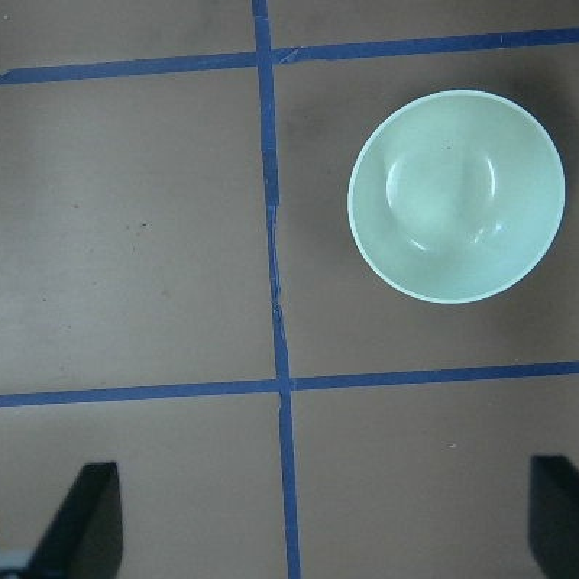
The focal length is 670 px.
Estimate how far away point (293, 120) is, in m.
0.466
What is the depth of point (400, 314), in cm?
49.6
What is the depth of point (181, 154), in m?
0.471
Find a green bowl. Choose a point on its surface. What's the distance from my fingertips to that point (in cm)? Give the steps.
Where the fingertips would meet: at (320, 474), depth: about 16.0 cm
Green bowl: at (456, 188), depth: about 47.0 cm
Forward = object depth - fingertip depth = 47.0 - 16.0 = 31.0 cm
Right of the fingertips: about 11.8 cm
Down from the fingertips: about -8.8 cm
Total distance = sqrt(forward^2 + right^2 + down^2) = sqrt(31.0^2 + 11.8^2 + (-8.8)^2) = 34.3 cm
